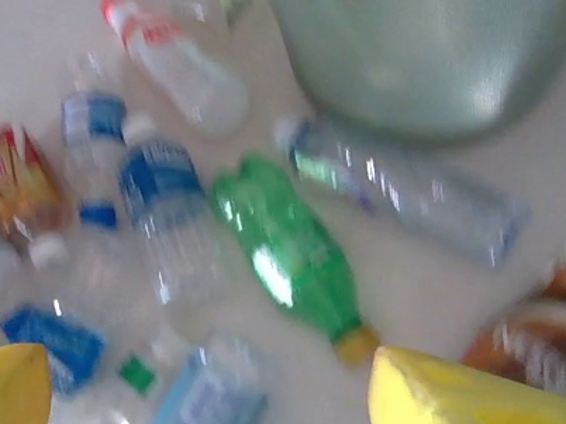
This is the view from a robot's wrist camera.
<question>If you put the green bottle located at (304, 269) next to the yellow cap located at (356, 344) on a table, which would be longer?</question>
<answer>green bottle</answer>
<question>Determine if the green bottle located at (304, 269) sits right or left of the label in the picture.</question>
<answer>right</answer>
<question>Does the brown Nescafe bottle located at (535, 344) have to shift right or left so it's in the horizontal middle of the photo?</question>
<answer>left</answer>
<question>which way does the yellow cap located at (356, 344) move in the image to get to the label, up or down?</question>
<answer>up</answer>
<question>Determine if the yellow cap located at (356, 344) sits right or left of the label in the picture.</question>
<answer>right</answer>
<question>Which way does the green bottle located at (304, 269) have to go in the picture to reach the yellow cap located at (356, 344)? Up or down?</question>
<answer>down</answer>
